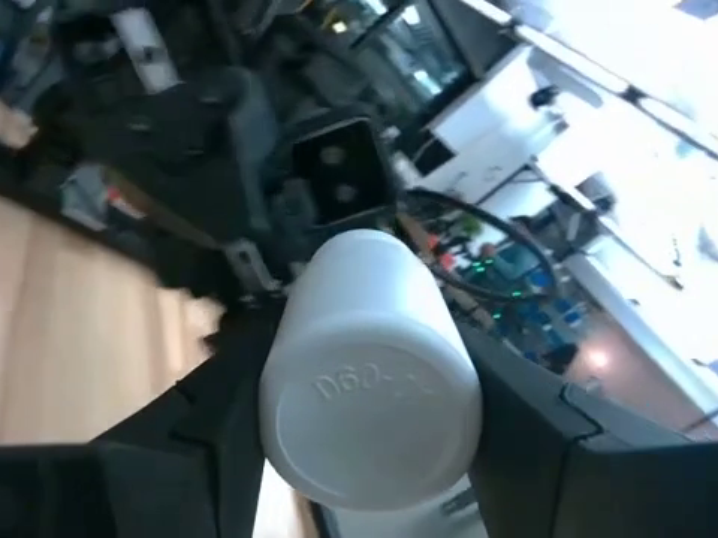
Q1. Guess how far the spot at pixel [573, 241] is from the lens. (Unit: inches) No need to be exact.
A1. 171 in

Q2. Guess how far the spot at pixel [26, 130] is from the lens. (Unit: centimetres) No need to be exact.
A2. 57 cm

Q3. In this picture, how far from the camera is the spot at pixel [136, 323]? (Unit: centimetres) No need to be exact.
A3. 52 cm

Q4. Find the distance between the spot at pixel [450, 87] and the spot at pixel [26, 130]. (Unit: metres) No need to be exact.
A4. 5.16 m

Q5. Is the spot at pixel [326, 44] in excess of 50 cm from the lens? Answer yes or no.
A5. No

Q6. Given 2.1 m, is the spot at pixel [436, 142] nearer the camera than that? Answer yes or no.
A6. No

